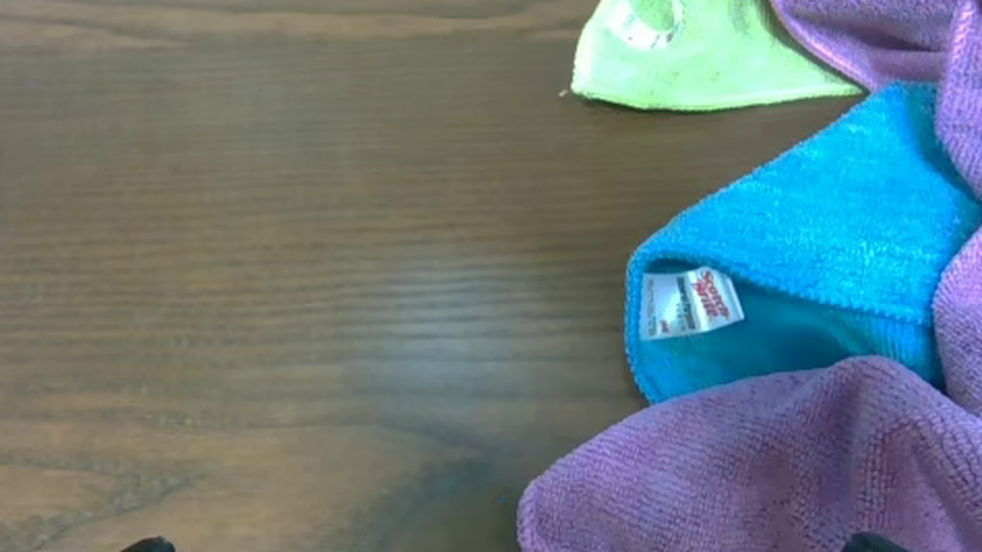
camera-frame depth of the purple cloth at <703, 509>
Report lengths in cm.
16.2
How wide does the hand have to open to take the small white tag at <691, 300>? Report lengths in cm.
1.9
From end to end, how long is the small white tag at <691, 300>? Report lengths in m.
0.027
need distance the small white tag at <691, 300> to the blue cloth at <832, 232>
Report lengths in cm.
4.5
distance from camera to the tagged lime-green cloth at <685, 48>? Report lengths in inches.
9.8
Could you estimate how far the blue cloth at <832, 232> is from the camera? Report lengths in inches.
7.8
